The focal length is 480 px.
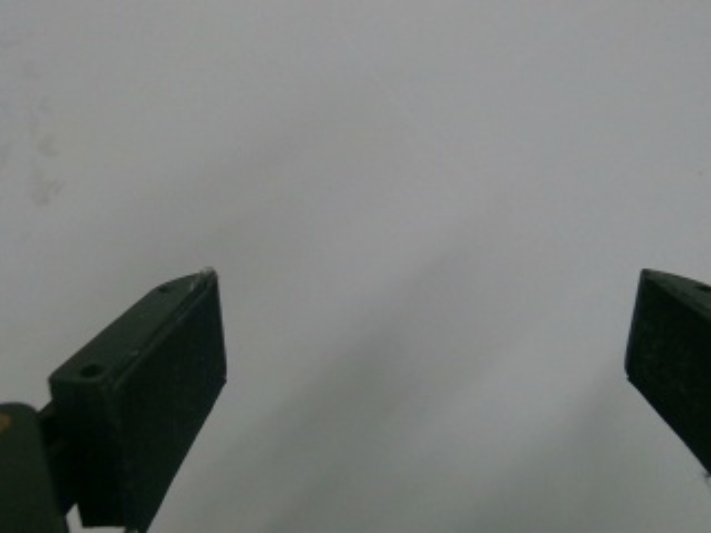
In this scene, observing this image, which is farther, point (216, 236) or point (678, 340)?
point (216, 236)

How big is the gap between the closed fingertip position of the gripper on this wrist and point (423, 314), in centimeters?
4.8

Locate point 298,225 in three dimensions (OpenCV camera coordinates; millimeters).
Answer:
(-20, -15, 177)

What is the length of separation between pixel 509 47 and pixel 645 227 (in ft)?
0.32

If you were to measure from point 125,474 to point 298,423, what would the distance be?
3.33 inches

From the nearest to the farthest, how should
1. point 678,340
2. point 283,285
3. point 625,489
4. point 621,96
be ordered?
1. point 678,340
2. point 625,489
3. point 283,285
4. point 621,96

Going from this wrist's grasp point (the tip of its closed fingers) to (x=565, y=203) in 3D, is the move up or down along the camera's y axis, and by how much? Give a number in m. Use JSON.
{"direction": "up", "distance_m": 0.031}

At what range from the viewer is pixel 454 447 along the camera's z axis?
0.466 feet

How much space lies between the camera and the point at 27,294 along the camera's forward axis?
0.17 metres

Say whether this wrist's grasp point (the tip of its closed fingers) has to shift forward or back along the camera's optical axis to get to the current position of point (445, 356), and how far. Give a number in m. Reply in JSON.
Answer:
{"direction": "forward", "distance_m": 0.040}

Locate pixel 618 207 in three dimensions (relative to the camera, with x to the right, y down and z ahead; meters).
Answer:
(0.097, -0.022, 0.172)

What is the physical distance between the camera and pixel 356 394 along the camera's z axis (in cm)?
15.0

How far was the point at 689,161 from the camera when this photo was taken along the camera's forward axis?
0.586ft

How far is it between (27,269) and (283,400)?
0.11 metres

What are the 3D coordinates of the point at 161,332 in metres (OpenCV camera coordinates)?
(-0.030, 0.010, 0.075)

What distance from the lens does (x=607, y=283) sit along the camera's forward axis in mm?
160

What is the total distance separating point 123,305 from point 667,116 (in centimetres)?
21.9

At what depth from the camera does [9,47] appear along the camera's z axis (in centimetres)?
22.4

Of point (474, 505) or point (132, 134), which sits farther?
point (132, 134)

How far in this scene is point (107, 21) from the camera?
0.23 meters

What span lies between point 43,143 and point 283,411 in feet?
0.49

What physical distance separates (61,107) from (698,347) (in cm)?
23.8

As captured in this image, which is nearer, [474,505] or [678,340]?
[678,340]

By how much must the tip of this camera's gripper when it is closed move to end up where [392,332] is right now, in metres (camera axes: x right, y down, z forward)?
(-0.002, 0.014, 0.045)

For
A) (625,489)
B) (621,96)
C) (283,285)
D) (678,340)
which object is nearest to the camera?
(678,340)

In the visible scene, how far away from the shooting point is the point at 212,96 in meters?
0.21

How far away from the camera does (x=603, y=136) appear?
0.19 metres
